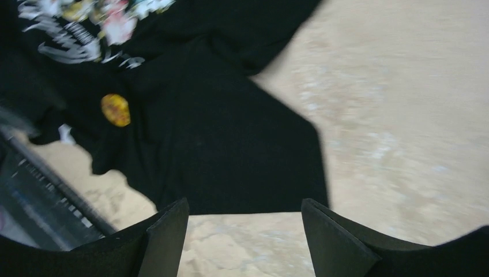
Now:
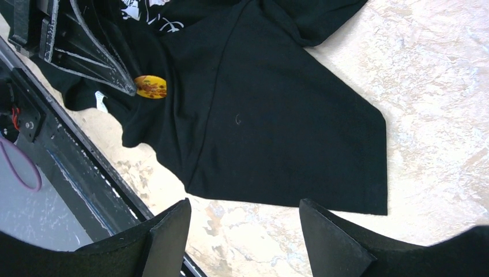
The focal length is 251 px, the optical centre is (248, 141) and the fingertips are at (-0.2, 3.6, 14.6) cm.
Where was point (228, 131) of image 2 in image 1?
[191, 152]
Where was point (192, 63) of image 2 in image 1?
[153, 94]
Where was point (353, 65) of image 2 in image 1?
[290, 87]
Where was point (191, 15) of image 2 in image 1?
[149, 52]
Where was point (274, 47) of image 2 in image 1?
[223, 76]
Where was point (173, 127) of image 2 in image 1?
[140, 152]
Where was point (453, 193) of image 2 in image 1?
[378, 185]
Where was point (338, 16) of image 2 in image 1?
[272, 49]
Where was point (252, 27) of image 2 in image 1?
[203, 61]
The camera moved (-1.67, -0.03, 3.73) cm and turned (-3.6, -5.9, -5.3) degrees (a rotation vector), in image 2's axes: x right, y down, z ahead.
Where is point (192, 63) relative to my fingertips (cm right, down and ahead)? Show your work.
Match in image 1: (153, 94)
Lens distortion: small
Without the rotation = (153, 94) rotated by (3.6, 5.9, 5.3) degrees = (186, 72)
Shift in y = 72 - 63 = 9 px, too small to triangulate
Estimated depth ≈ 28.0 cm
Right of the camera = (x - centre x) · depth / focal length = (192 - 248) · 28.0 / 251 = -6.2 cm
Down from the camera = (y - centre y) · depth / focal length = (63 - 141) · 28.0 / 251 = -8.7 cm
From the fingertips = (right, down, depth) - fingertips = (-6.2, -8.7, 28.0) - (-0.2, 3.6, 14.6) = (-6.0, -12.3, 13.4) cm
Between the fingers? no
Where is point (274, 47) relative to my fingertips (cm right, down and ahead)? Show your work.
Match in image 1: (223, 76)
Lens distortion: small
Without the rotation = (223, 76) rotated by (3.6, 5.9, 5.3) degrees = (256, 58)
Shift in x = 256 - 274 = -18 px
Pixels from centre = 256 - 248 = 8 px
Depth = (focal length · move right - pixels from centre · move ahead) / shift = (251 · (-1.67) - 8 · 3.73) / (-18) = (-419.17 - 29.84) / (-18) = -449.01 / (-18) = 24.9 cm
Right of the camera = (x - centre x) · depth / focal length = (274 - 248) · 24.9 / 251 = 2.6 cm
Down from the camera = (y - centre y) · depth / focal length = (47 - 141) · 24.9 / 251 = -9.3 cm
From the fingertips = (right, down, depth) - fingertips = (2.6, -9.3, 24.9) - (-0.2, 3.6, 14.6) = (2.8, -12.9, 10.3) cm
Between the fingers? no
